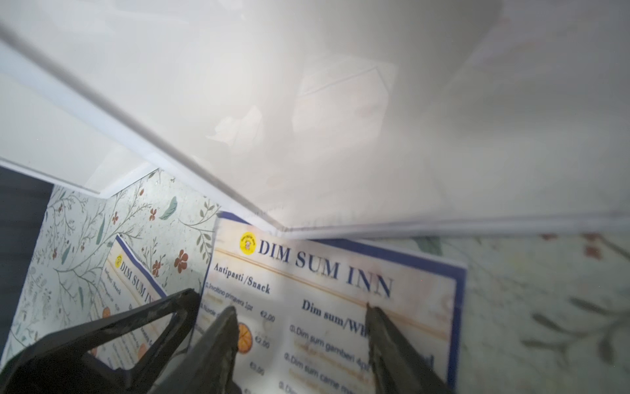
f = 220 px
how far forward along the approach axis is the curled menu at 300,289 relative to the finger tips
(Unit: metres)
0.021 metres

